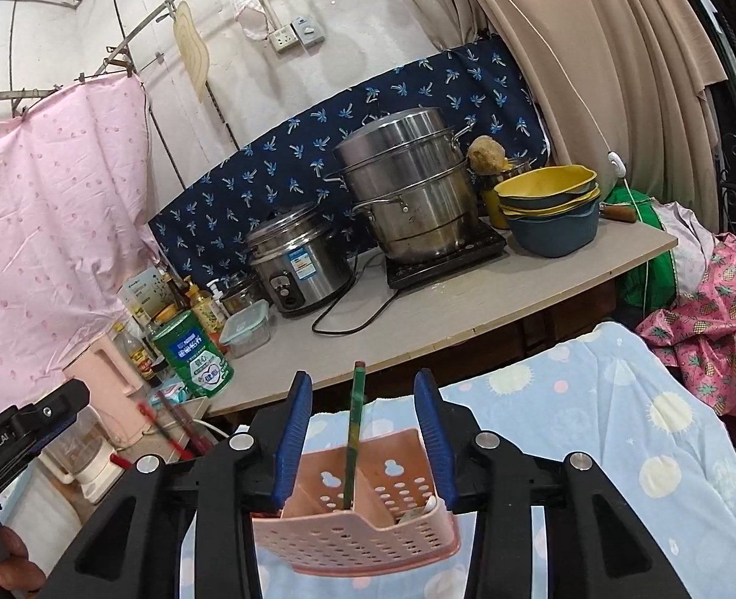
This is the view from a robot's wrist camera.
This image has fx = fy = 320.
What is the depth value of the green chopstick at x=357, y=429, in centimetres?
21.5 centimetres.
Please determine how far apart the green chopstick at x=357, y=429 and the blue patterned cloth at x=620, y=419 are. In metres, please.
0.301 metres.
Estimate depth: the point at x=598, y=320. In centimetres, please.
62.7 centimetres.
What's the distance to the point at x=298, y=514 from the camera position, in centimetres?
23.4 centimetres.
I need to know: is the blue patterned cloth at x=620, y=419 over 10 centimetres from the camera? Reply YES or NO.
YES.
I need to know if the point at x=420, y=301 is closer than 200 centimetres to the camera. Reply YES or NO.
YES.
